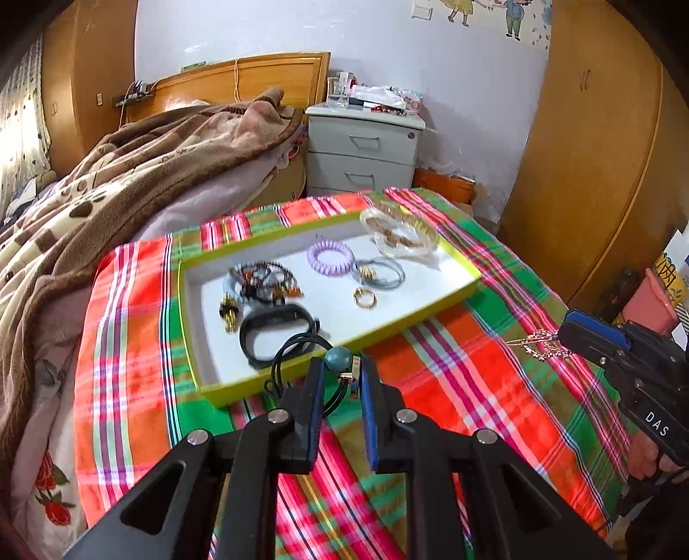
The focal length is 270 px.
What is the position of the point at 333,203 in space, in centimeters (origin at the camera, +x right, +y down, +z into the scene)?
(-1.1, -13.9, 37.8)

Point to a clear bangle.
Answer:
(398,230)

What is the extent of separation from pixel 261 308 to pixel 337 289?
8.0cm

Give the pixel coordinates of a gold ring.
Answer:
[365,297]

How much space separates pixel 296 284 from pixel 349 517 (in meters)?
0.209

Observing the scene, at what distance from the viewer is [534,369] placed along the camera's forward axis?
0.688ft

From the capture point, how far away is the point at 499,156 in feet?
3.414

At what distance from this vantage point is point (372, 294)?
254 millimetres

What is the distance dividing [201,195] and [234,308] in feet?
1.251

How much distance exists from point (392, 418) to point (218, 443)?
57mm

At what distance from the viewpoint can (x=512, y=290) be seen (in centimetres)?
28.3

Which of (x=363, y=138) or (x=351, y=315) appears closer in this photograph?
(x=351, y=315)

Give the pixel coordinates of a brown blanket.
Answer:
[107, 194]

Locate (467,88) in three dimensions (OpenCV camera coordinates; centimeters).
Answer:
(60.2, -98.7, 86.4)

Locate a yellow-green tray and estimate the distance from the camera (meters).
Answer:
[463,287], 0.234 meters

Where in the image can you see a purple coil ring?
(330, 257)

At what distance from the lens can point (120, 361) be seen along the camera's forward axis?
0.579 ft

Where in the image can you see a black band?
[275, 329]

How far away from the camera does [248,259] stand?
269 millimetres

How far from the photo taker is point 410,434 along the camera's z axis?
7.0cm

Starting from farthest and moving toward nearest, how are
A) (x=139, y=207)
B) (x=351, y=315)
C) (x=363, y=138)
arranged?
1. (x=363, y=138)
2. (x=139, y=207)
3. (x=351, y=315)

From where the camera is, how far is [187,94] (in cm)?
98.4

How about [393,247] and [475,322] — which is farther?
[393,247]
